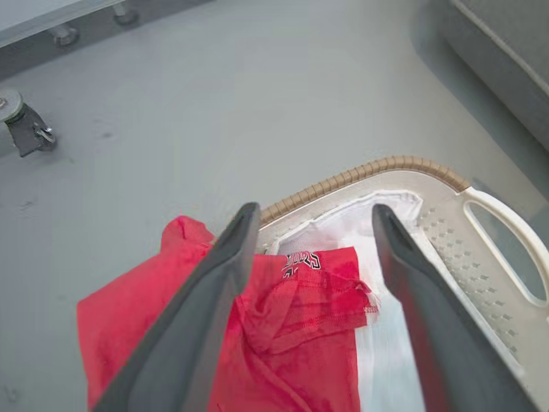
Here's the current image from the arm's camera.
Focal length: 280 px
[INFO] the point at 63,240 or the white liner at 382,355 nearer camera: The white liner at 382,355
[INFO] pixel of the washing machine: Not in view
[INFO] the point at 128,46 z-depth: 47.7 cm
[INFO] depth at the point at 127,35: 48.5 cm
[INFO] the point at 222,37 ↔ the fabric at 297,321 distance: 46.0 cm
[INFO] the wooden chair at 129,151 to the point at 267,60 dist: Wooden chair not visible
